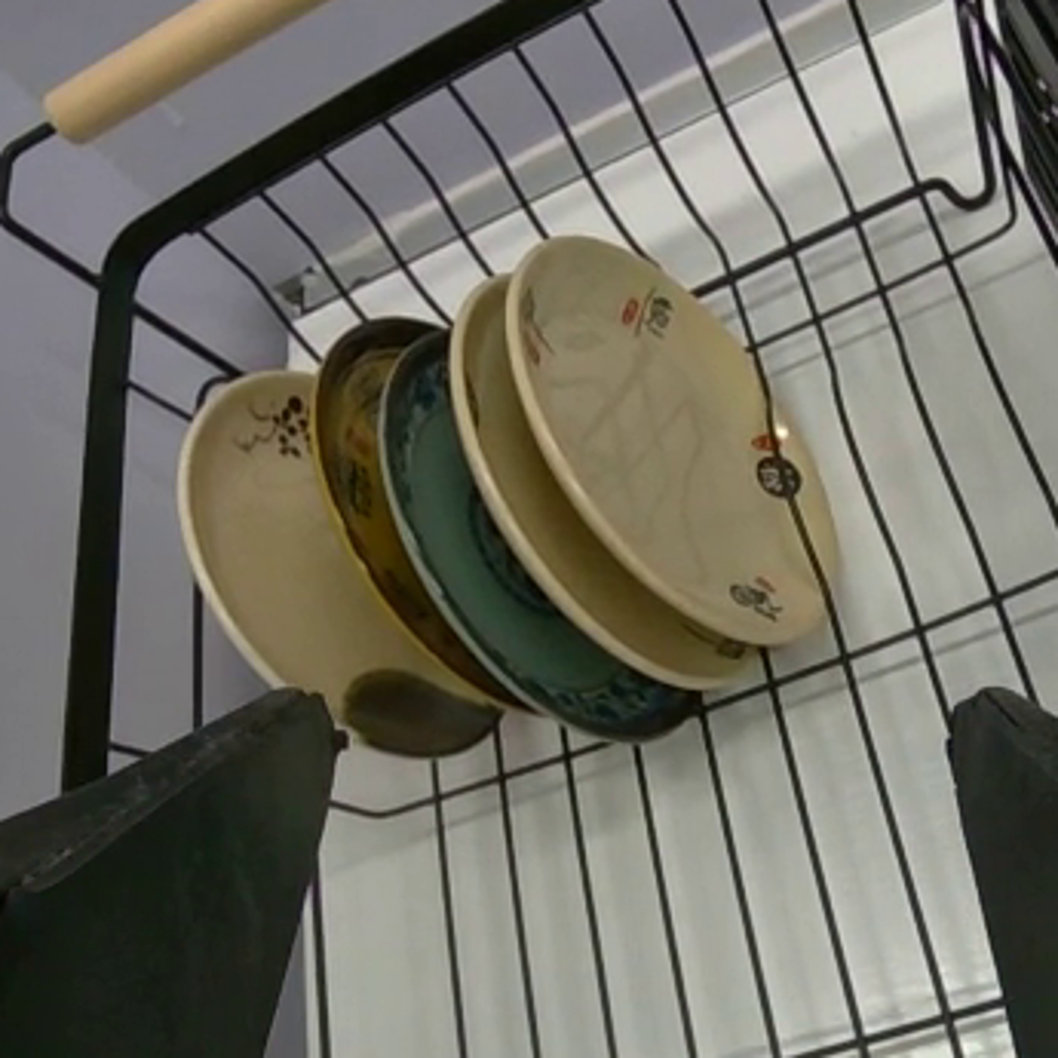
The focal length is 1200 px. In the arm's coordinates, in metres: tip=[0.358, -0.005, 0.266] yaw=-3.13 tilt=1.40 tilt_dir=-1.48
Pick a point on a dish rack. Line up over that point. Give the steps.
Dish rack: at (660, 1007)
Going straight down, the gripper lands at: (1028, 996)
Offset right in the image ≈ -0.117 m
Offset up in the image ≈ 0.004 m
Image right, in the arm's axes = (cos(yaw), sin(yaw)) = (cos(-3.13), sin(-3.13)) = (-1.000, -0.012)
Image up, in the arm's axes = (-sin(yaw), cos(yaw)) = (0.012, -1.000)
Move = offset right × image right + offset up × image up = -0.117 × (-1.000, -0.012) + 0.004 × (0.012, -1.000) = (0.117, -0.003) m
Target = tip + move = (0.358, -0.005) + (0.117, -0.003) = (0.475, -0.008) m
Distance to move = √(0.117² + (-0.003)²) = 0.117 m
Lined up already (within 0.02 m)? 0.117 ≥ 0.02, so no
